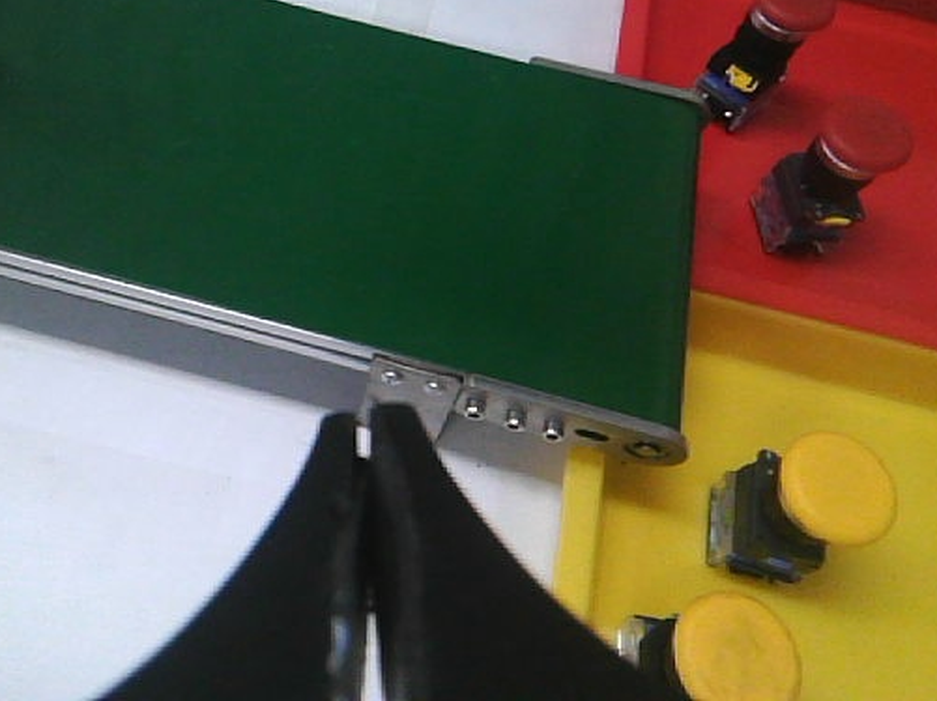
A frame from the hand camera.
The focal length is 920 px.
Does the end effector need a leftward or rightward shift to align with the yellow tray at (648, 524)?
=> right
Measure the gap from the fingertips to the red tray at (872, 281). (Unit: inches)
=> 15.5 inches
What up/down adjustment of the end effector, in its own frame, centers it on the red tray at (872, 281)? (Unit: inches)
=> down by 4.1 inches
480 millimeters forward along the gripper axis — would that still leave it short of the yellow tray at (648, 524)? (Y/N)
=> N
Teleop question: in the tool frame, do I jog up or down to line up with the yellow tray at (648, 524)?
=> down
